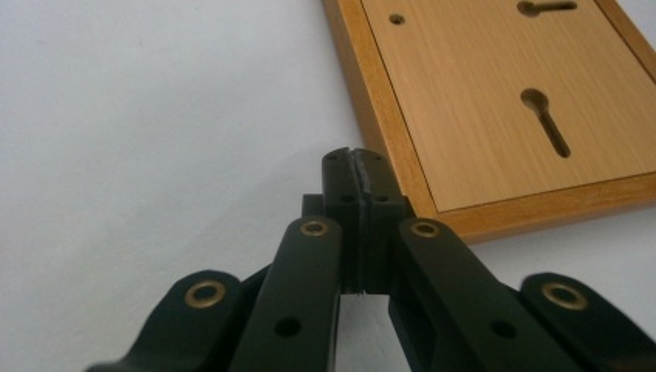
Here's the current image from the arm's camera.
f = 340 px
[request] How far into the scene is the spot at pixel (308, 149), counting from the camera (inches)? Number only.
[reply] 4.9
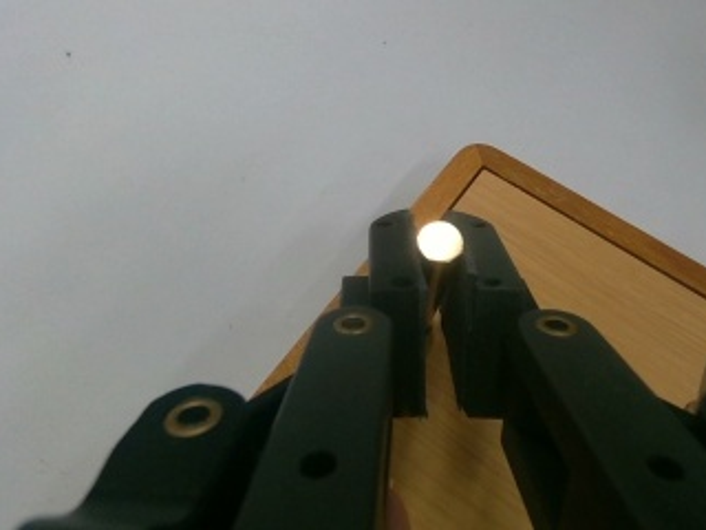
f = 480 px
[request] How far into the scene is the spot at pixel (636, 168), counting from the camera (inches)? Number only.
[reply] 6.7
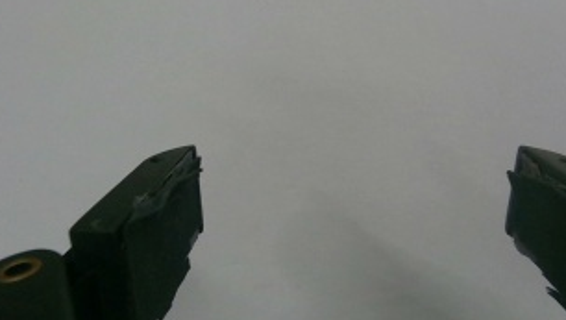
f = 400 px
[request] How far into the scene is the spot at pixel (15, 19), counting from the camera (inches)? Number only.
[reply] 8.1
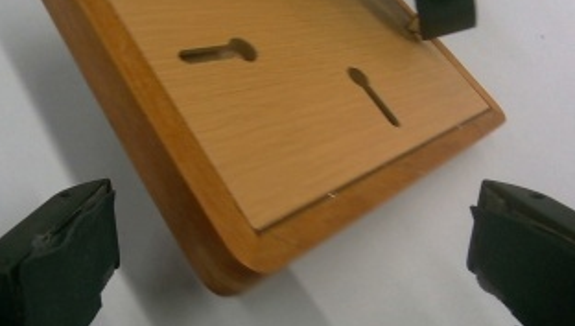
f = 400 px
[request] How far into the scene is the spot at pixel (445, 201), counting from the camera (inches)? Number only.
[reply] 7.2
